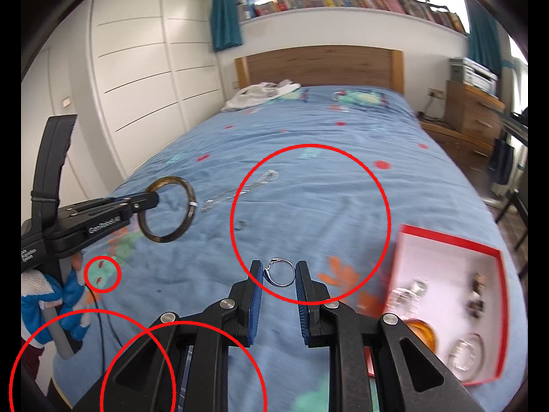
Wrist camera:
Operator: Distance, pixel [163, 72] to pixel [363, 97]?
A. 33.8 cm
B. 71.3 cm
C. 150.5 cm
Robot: C.
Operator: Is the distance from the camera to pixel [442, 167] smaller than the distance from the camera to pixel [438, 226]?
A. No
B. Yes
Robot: A.
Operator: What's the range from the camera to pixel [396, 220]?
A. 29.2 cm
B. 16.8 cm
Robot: A.
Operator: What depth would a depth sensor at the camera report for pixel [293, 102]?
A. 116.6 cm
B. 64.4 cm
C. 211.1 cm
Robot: A.
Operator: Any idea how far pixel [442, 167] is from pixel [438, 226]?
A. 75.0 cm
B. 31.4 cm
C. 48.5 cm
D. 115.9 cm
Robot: B.
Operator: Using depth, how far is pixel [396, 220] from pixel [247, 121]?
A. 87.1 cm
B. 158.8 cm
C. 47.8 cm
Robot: A.
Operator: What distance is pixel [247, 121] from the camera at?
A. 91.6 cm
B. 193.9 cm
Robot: A.
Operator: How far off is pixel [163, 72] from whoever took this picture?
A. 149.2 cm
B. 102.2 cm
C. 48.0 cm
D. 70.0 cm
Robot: B.
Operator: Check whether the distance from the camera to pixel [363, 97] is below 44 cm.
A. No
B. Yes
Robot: A.
